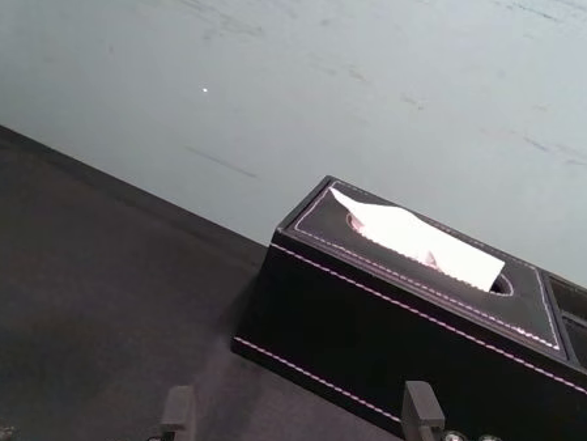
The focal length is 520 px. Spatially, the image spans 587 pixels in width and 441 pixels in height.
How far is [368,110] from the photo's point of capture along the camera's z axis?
2.157 ft

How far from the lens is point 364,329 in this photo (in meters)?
0.298

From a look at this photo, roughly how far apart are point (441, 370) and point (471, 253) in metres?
0.076

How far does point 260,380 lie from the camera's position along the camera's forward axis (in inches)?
12.61

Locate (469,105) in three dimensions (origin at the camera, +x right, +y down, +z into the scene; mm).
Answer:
(207, -135, 621)

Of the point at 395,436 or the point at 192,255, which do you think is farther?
the point at 192,255

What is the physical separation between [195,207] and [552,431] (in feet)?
1.929

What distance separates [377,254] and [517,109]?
393mm

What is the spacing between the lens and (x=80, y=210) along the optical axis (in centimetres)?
41.9

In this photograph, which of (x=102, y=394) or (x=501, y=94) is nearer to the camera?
(x=102, y=394)

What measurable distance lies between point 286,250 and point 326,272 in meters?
0.026

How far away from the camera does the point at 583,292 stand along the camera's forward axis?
0.374 meters

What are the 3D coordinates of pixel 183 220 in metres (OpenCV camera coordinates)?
(-0.099, 0.000, 0.461)

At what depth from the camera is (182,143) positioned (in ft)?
2.457

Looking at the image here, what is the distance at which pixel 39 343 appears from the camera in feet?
0.932

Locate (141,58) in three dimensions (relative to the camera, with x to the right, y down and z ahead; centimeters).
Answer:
(-21.6, -23.0, 72.6)

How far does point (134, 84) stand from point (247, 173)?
0.695 ft

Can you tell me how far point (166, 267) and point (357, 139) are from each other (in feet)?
1.191

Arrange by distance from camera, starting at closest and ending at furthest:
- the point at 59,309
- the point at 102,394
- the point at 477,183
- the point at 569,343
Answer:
1. the point at 102,394
2. the point at 569,343
3. the point at 59,309
4. the point at 477,183

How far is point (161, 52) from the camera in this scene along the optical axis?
0.714m

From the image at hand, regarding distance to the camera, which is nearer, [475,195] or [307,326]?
[307,326]

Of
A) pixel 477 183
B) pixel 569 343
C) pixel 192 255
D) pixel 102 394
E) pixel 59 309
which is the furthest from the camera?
pixel 477 183

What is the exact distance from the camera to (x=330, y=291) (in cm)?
29.7
